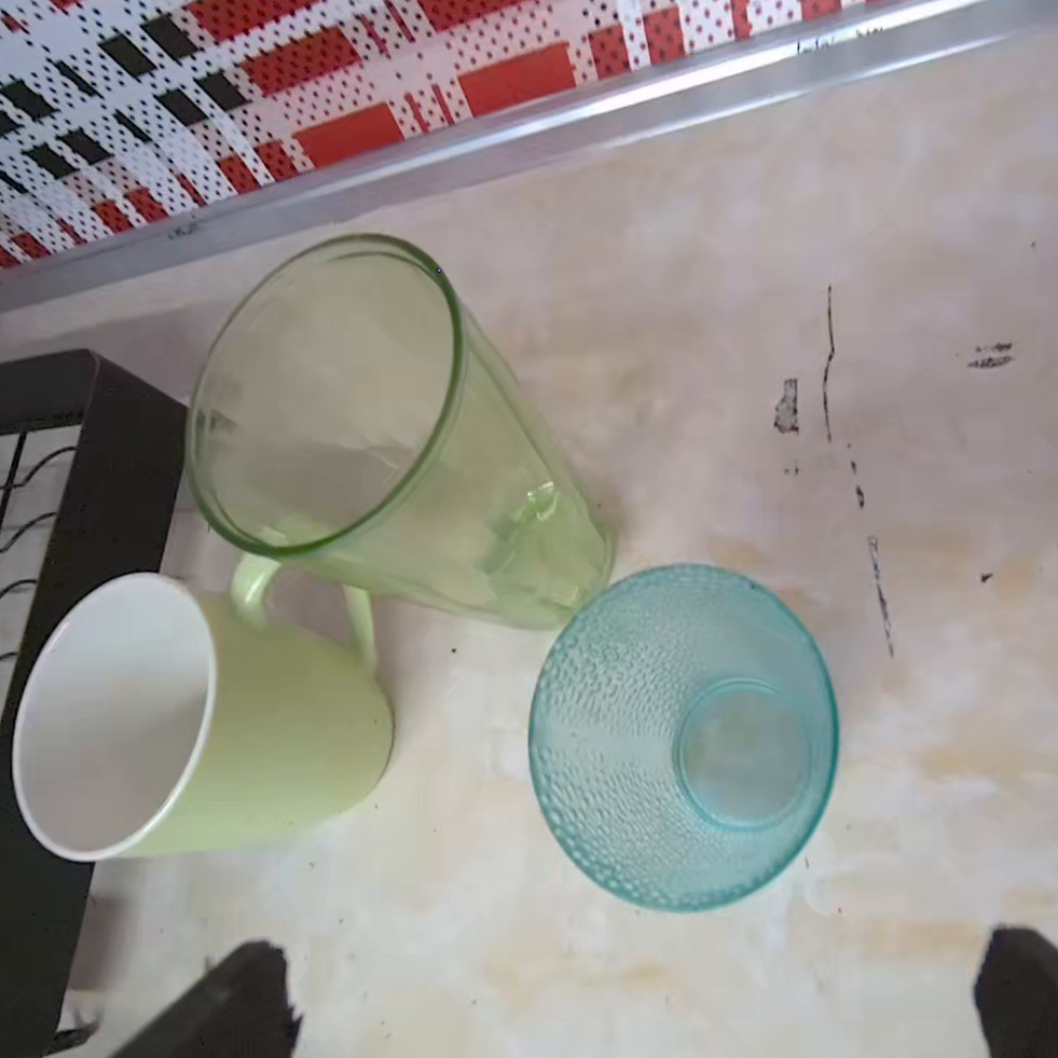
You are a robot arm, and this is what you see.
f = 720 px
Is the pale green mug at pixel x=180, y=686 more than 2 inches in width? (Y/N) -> Y
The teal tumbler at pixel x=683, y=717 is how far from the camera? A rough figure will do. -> From the look of it, the teal tumbler at pixel x=683, y=717 is 11 inches from the camera.
